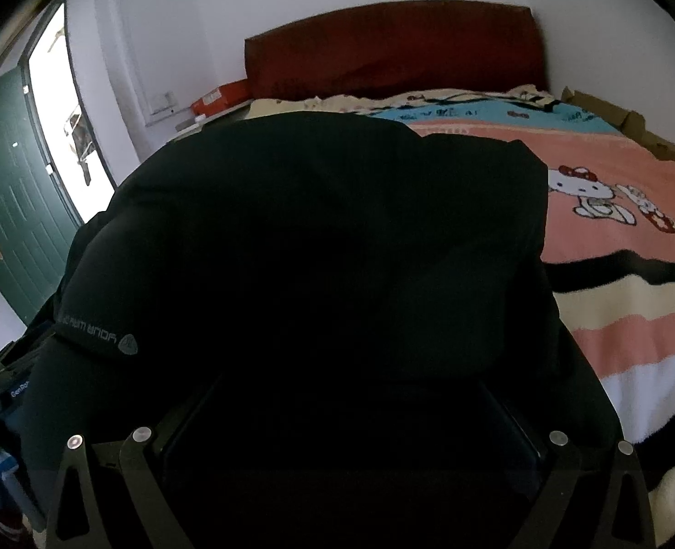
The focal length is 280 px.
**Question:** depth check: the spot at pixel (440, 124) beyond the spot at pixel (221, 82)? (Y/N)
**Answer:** N

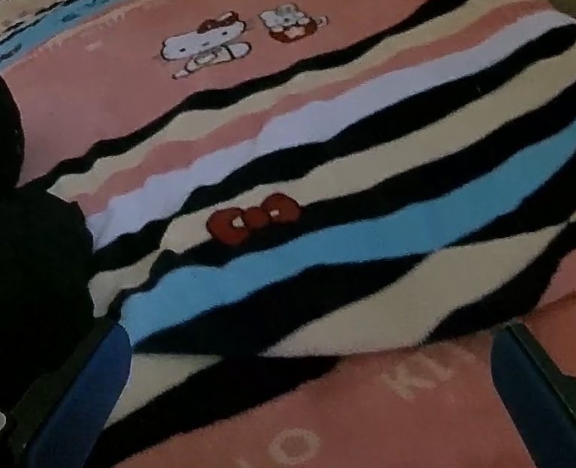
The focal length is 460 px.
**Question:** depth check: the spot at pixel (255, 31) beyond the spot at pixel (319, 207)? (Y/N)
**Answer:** Y

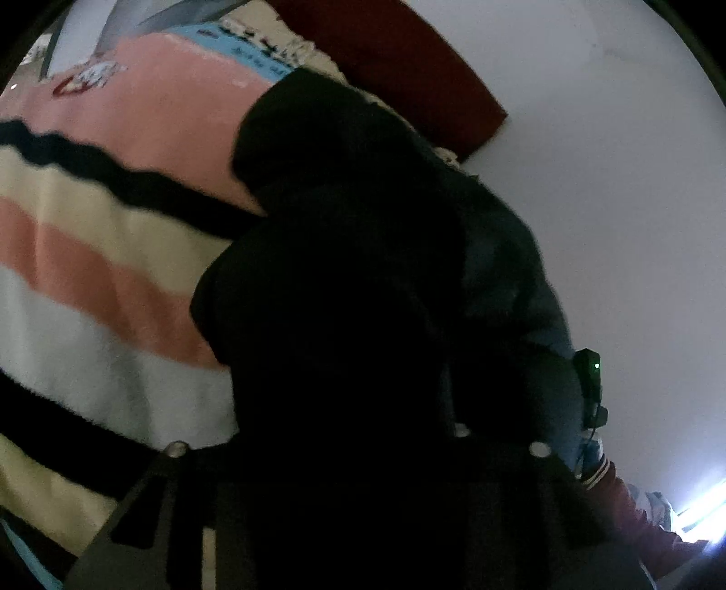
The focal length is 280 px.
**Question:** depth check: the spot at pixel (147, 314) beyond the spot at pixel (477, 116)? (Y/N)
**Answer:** N

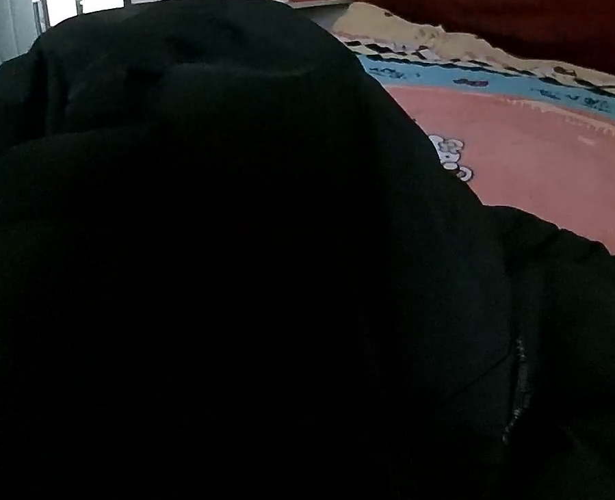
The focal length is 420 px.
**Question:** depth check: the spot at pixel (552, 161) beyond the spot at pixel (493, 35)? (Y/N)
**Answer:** N

